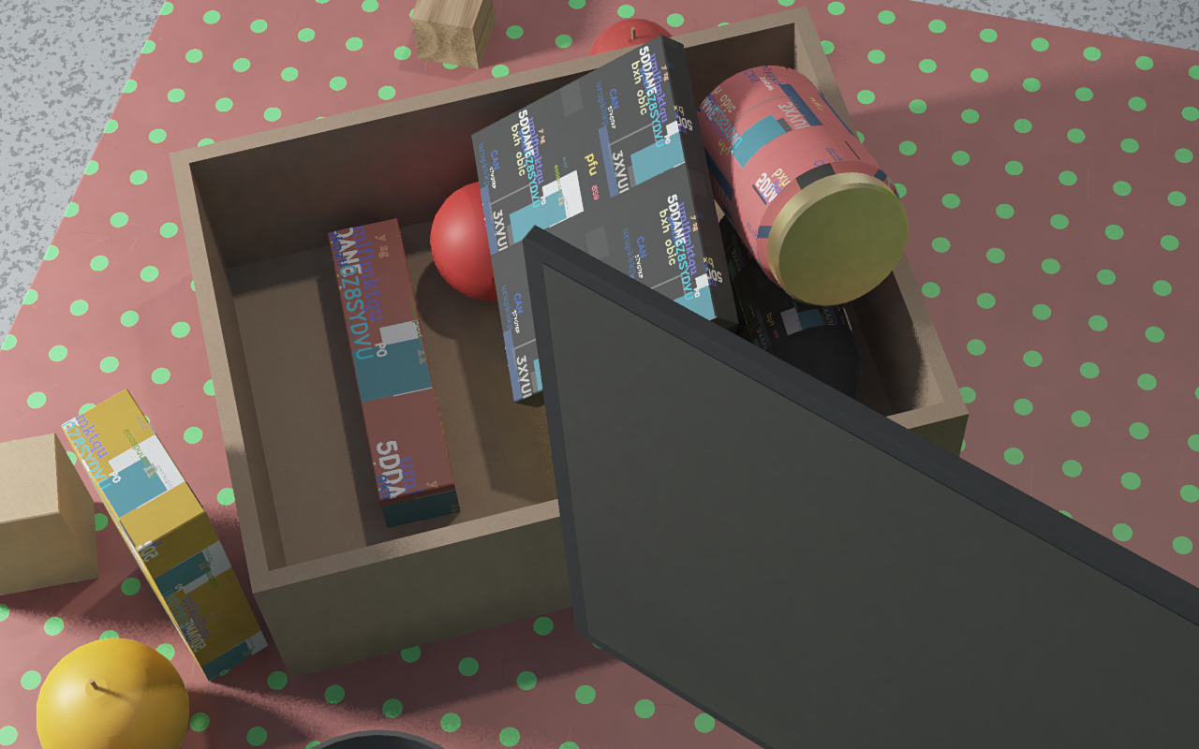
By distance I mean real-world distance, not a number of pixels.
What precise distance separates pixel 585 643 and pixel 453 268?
0.247 m

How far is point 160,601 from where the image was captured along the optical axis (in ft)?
4.039

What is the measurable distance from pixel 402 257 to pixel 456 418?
10.7 centimetres

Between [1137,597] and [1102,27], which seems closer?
[1137,597]

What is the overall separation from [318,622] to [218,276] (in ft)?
0.779

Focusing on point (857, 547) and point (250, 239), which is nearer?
point (857, 547)

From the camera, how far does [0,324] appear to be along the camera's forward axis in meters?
2.284

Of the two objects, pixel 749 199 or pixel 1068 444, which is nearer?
pixel 749 199

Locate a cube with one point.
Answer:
(452, 30)

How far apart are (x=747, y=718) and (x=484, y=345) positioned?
0.373m

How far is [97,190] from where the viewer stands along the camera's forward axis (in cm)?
140.6

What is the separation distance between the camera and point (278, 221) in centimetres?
133.7

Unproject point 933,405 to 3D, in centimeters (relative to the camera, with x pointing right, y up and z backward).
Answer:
(18.4, -1.7, -116.0)

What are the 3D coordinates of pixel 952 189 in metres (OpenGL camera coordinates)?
(0.230, 0.121, -1.376)

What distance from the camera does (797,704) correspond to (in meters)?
0.986

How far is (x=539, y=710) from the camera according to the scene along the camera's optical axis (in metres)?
1.208

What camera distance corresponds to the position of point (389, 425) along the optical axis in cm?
125.9

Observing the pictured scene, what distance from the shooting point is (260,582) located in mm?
1124
